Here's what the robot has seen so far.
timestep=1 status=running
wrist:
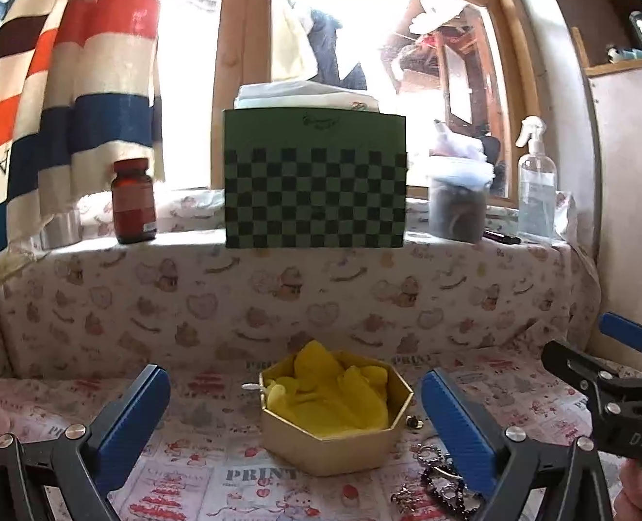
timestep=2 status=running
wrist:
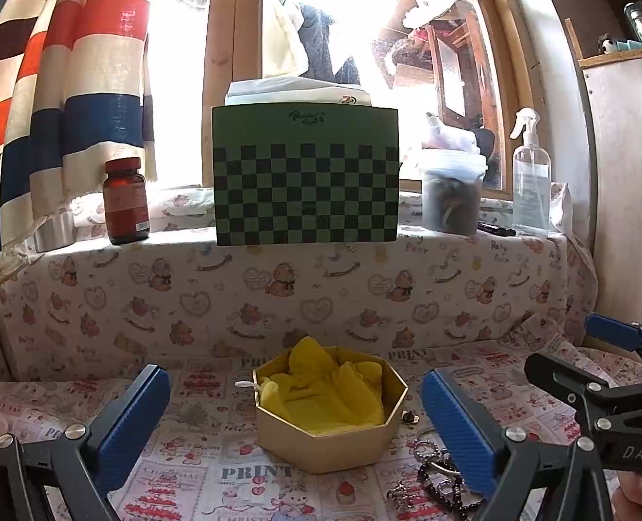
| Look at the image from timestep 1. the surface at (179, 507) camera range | 5 in |
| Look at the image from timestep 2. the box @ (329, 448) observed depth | 6 in |
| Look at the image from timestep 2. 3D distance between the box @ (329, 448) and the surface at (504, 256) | 13 in |
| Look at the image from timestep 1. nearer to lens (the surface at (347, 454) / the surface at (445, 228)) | the surface at (347, 454) |
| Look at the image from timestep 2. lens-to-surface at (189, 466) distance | 6 in |
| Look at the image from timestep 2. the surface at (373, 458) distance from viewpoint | 7 in |
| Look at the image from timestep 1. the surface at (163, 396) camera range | 4 in |
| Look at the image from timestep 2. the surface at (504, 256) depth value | 13 in |
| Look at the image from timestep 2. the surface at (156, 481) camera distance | 6 in |
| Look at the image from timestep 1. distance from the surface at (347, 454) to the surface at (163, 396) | 5 in |
